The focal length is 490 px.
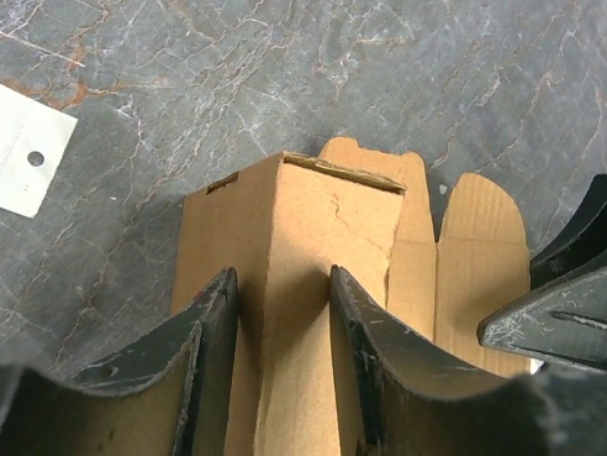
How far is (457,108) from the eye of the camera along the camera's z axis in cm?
32.3

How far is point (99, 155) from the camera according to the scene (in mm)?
200

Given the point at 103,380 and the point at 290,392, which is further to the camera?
the point at 290,392

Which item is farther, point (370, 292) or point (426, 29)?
point (426, 29)

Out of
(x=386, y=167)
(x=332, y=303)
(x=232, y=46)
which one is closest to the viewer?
(x=332, y=303)

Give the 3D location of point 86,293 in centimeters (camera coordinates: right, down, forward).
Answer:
(-8.8, 2.6, 19.3)

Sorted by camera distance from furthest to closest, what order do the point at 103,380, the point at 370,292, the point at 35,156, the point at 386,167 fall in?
the point at 386,167
the point at 35,156
the point at 370,292
the point at 103,380

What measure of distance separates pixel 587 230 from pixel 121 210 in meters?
0.241

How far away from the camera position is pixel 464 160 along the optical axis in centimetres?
32.2

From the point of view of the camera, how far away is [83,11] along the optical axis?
0.660 feet

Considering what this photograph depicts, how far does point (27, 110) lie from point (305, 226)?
0.126m

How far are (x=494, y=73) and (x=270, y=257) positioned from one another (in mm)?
283

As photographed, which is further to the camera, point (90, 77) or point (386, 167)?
point (386, 167)

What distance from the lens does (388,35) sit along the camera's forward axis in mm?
295

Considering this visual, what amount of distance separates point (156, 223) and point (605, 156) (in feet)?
1.279

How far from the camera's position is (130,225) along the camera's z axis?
20.4 centimetres

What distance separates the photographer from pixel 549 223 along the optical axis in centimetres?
36.6

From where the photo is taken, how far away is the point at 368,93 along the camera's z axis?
28.2 cm

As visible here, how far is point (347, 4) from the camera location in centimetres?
28.0

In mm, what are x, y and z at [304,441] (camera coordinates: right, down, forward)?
(0, 62, 140)

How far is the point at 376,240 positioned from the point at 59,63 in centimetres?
14.8

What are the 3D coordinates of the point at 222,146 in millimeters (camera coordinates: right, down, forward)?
(-39, -39, 230)

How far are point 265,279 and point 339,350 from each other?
1.28 inches
